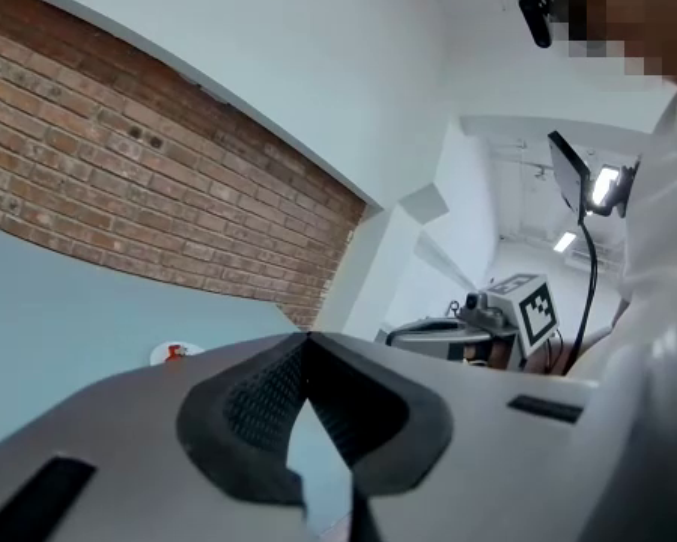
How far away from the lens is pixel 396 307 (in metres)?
1.829

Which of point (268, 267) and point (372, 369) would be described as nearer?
point (372, 369)

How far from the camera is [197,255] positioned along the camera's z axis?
2.441 ft

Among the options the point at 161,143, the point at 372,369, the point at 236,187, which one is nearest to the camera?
the point at 372,369

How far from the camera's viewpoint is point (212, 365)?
0.077 metres

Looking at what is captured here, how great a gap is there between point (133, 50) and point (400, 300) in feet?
6.861

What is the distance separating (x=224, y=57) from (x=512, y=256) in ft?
15.721

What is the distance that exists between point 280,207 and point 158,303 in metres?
0.599

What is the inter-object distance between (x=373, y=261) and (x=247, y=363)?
118.1cm

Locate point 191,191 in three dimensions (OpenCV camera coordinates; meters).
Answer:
(-0.499, -0.256, 0.641)

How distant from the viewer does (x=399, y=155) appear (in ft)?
3.760

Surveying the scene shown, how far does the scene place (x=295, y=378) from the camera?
104 millimetres

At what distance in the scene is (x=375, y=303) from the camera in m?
1.410

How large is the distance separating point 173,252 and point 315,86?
80.2cm

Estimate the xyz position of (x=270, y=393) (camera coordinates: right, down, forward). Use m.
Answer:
(-0.025, 0.049, 0.084)

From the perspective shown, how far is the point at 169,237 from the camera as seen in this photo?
645 millimetres

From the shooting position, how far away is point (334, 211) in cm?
116.2

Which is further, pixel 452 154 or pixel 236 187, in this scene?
pixel 452 154

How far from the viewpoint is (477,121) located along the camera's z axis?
109.8 cm

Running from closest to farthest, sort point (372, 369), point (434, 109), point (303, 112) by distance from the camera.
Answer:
1. point (372, 369)
2. point (303, 112)
3. point (434, 109)

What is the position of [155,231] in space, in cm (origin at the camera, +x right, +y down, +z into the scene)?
(-60.5, -11.0, 60.4)

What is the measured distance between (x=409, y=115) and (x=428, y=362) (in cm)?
140.6

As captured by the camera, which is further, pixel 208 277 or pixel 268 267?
pixel 268 267
